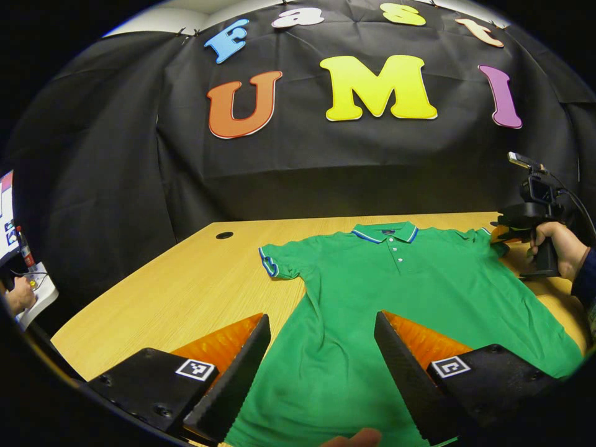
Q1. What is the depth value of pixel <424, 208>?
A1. 0.574 m

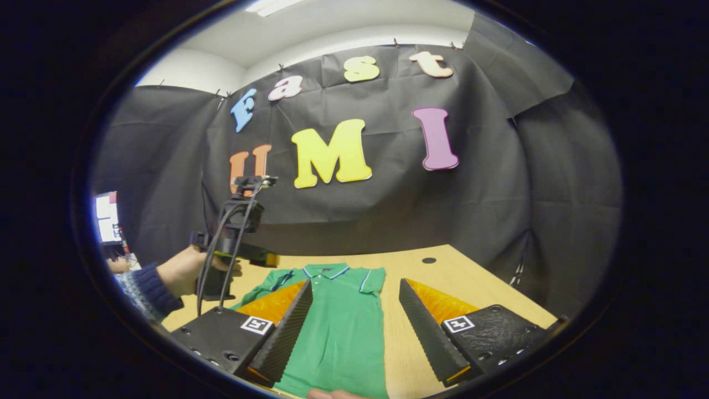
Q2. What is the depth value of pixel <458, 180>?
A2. 0.637 m

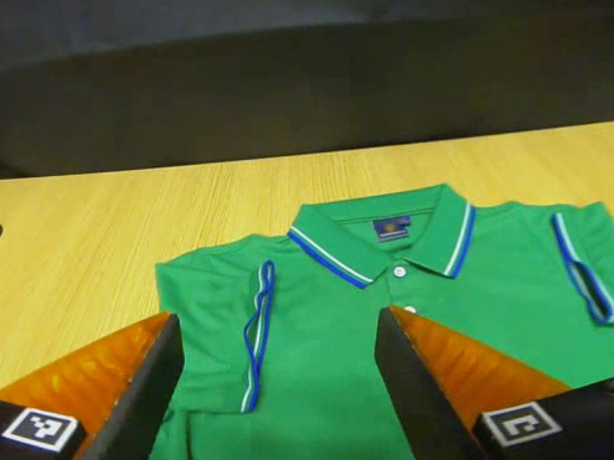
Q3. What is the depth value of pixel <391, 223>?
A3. 0.438 m

